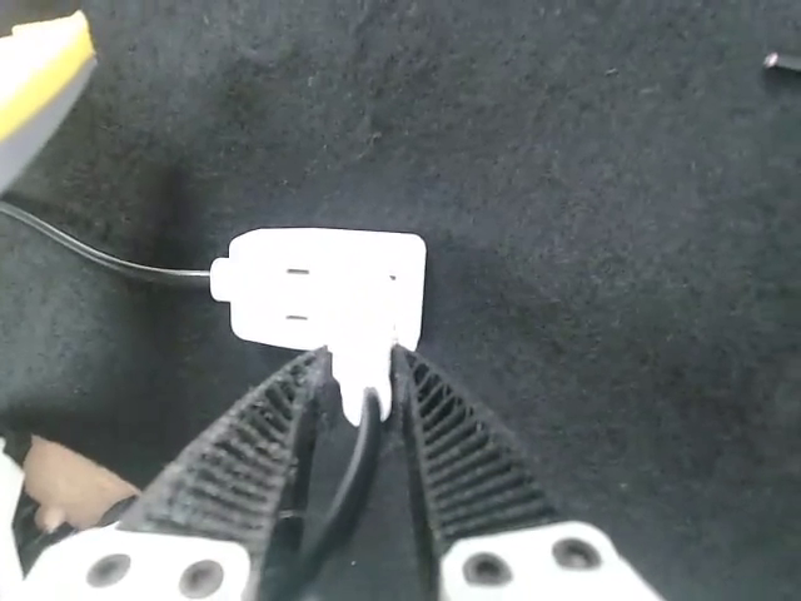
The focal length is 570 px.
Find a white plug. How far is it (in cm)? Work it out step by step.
Pixel: (304, 288)
Edges: (231, 320), (420, 331)
Size in the image = sqrt((420 - 231)^2 + (331 - 320)^2) = 189 px
True size: about 5.2 cm
Depth = focal length * true size / size in the image = 570 * 5.2 / 189 = 15.7 cm
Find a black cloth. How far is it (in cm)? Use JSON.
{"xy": [588, 157], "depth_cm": 13.7}
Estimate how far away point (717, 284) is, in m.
0.14
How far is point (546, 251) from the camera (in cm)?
14.3
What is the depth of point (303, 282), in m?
0.15
